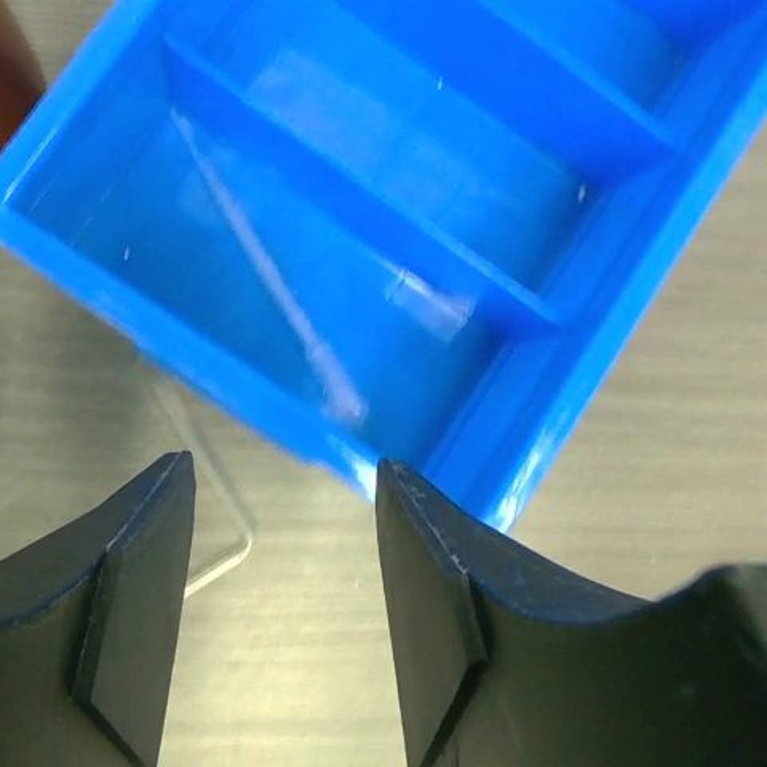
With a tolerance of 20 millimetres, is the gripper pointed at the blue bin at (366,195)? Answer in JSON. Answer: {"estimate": false}
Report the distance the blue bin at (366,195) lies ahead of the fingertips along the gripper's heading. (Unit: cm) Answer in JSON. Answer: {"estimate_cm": 13.4}
